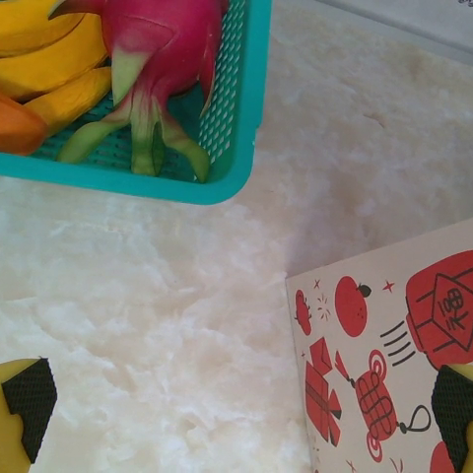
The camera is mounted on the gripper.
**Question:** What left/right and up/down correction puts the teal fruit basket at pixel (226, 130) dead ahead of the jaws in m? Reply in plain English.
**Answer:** 0.013 m left and 0.019 m up to line up with the teal fruit basket.

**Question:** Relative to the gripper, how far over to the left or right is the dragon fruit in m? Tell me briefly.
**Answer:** It's 0.059 m left.

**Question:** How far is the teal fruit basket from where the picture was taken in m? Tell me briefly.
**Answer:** It's roughly 0.284 m from the lens.

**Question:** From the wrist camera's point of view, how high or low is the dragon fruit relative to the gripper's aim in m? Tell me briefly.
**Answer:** Nudge it 0.077 m up.

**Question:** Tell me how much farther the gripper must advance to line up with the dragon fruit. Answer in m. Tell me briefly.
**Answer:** Roughly 0.246 m ahead of the tips.

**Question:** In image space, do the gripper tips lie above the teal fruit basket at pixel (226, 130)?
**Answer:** No.

